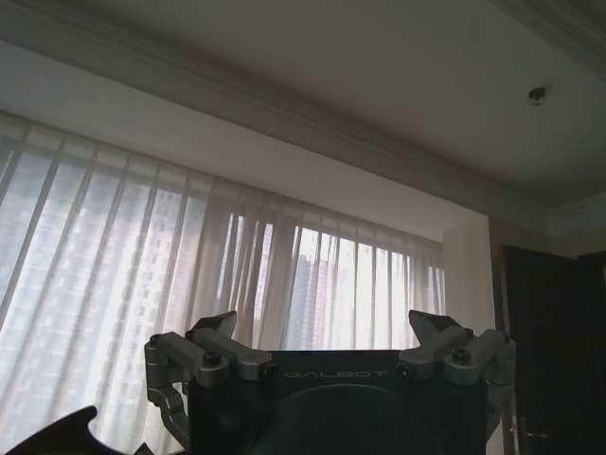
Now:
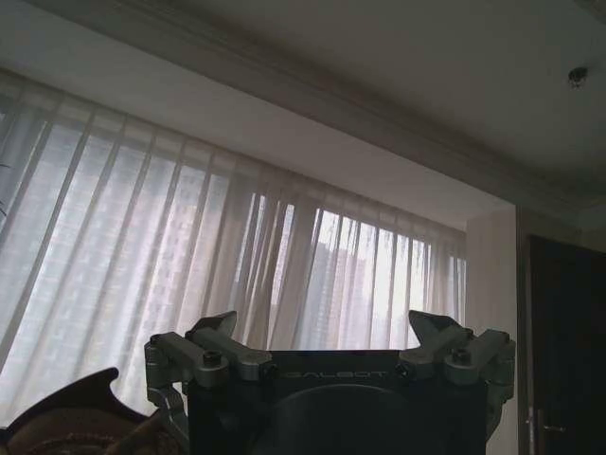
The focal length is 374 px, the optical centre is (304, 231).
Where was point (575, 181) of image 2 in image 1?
[542, 191]
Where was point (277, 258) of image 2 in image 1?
[258, 274]
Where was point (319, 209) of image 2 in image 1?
[298, 226]
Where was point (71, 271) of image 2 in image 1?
[46, 297]
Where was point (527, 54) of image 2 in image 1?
[492, 76]
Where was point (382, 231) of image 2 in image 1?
[361, 245]
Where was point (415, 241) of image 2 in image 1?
[393, 253]
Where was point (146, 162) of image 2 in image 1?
[121, 186]
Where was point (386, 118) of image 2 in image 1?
[361, 135]
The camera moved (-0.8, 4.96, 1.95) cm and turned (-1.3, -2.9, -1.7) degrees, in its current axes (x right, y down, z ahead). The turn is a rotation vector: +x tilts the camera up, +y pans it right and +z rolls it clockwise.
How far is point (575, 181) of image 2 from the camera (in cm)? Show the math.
In image 1: (542, 191)
Lens distortion: small
With the camera's turn undone = (542, 191) rotated by (1.3, 2.9, 1.7) degrees = (571, 188)
Parallax in y = 188 − 181 = 7 px, too small to triangulate
Estimated depth ≈ 251.8 cm
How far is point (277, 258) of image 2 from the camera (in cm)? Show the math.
In image 1: (258, 274)
Lens distortion: small
With the camera's turn undone = (258, 274) rotated by (1.3, 2.9, 1.7) degrees = (276, 264)
Parallax in y = 264 − 258 = 6 px, too small to triangulate
Estimated depth ≈ 264.6 cm
